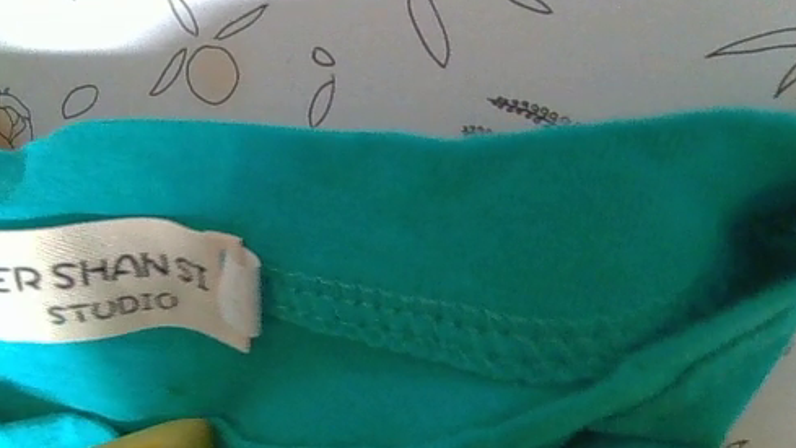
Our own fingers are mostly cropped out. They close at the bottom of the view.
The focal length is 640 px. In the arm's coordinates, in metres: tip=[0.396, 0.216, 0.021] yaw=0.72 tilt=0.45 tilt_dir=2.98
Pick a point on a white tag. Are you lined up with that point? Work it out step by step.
White tag: at (101, 285)
Spot straight below the gripper: (374, 445)
Gap right in the picture ≈ -0.034 m
Gap up in the picture ≈ 0.025 m
Picture right, in the arm's axes = (cos(yaw), sin(yaw)) = (cos(0.72), sin(0.72)) = (0.752, 0.659)
Picture up, in the arm's axes = (-sin(yaw), cos(yaw)) = (-0.659, 0.752)
Move = gap right × picture right + gap up × picture up = -0.034 × (0.752, 0.659) + 0.025 × (-0.659, 0.752) = (-0.042, -0.004) m
Goal = tip + move = (0.396, 0.216) + (-0.042, -0.004) = (0.354, 0.212) m
Distance to move = √((-0.042)² + (-0.004)²) = 0.042 m
Lined up (within 0.02 m)? 0.042 ≥ 0.02, so no
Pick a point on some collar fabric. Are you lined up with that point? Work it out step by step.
Collar fabric: at (492, 237)
Spot straight below the gripper: (374, 445)
Gap right in the picture ≈ 0.018 m
Gap up in the picture ≈ 0.033 m
Picture right, in the arm's axes = (cos(yaw), sin(yaw)) = (cos(0.72), sin(0.72)) = (0.752, 0.659)
Picture up, in the arm's axes = (-sin(yaw), cos(yaw)) = (-0.659, 0.752)
Move = gap right × picture right + gap up × picture up = 0.018 × (0.752, 0.659) + 0.033 × (-0.659, 0.752) = (-0.008, 0.037) m
Goal = tip + move = (0.396, 0.216) + (-0.008, 0.037) = (0.388, 0.253) m
Distance to move = √((-0.008)² + 0.037²) = 0.038 m
Lined up (within 0.02 m)? 0.038 ≥ 0.02, so no
